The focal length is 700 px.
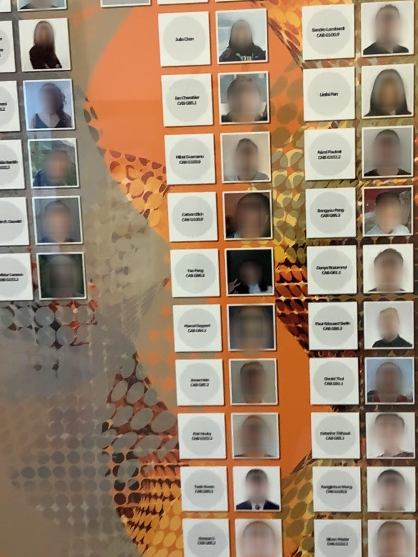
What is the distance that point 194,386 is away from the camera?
112cm

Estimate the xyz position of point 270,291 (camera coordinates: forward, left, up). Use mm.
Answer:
(1081, -94, -20)

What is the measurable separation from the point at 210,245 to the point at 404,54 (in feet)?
1.32

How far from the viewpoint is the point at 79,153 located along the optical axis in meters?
1.08

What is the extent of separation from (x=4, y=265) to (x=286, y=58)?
21.5 inches

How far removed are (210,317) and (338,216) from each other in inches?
10.0

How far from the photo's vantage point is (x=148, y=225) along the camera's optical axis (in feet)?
3.56

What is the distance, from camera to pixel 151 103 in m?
1.05

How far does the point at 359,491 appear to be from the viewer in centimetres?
112

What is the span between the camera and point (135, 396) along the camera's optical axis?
3.74 feet

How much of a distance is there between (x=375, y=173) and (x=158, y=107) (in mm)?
341

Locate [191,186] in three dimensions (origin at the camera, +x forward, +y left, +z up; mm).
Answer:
(1067, 27, 141)

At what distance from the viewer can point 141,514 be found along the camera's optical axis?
117 centimetres

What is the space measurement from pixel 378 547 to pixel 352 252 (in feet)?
1.58

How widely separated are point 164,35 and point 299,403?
600 mm

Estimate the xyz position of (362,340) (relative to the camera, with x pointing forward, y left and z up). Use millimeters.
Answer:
(1077, -236, -96)

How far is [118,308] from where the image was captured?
1.12 m

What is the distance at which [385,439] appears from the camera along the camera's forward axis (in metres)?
1.10
